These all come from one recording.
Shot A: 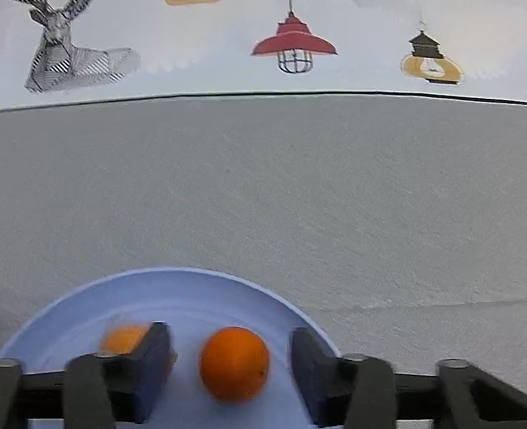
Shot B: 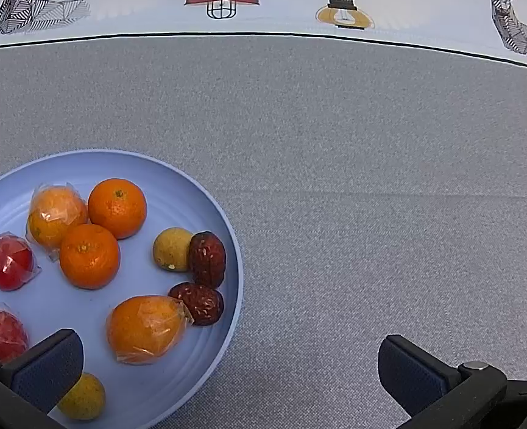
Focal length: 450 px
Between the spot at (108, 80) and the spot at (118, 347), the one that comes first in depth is the spot at (118, 347).
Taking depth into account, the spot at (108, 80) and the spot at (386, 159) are 10 inches apart.
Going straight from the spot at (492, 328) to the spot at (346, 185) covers 6 inches.
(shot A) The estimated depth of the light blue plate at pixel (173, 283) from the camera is 10 inches.
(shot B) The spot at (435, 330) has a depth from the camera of 10 inches.
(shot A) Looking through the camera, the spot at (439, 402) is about 3 inches away.
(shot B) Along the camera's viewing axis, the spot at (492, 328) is 10 inches out.
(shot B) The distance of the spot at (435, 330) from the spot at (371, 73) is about 10 inches.
